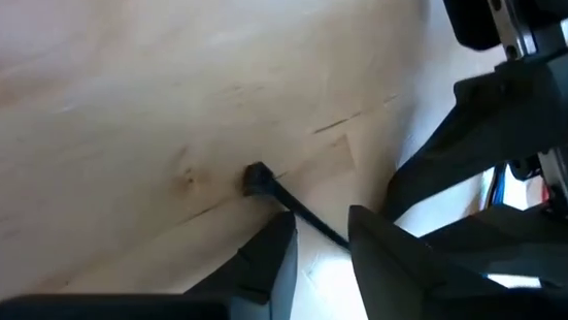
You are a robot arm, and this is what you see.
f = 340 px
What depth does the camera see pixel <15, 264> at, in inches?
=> 2.6
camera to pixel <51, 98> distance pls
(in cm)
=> 6.6
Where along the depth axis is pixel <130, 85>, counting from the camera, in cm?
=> 7.3
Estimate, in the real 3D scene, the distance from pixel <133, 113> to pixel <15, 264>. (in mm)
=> 36
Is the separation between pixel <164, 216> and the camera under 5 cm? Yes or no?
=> no
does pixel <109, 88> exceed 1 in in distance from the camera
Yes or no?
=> yes
